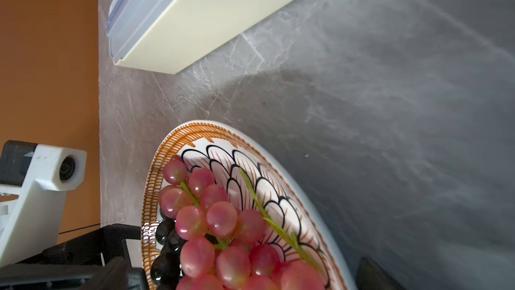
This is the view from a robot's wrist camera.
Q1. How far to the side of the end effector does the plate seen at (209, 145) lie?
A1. Left 0.022 m.

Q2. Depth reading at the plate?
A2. Approximately 0.160 m.

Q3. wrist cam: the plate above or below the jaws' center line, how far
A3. Up 0.013 m.

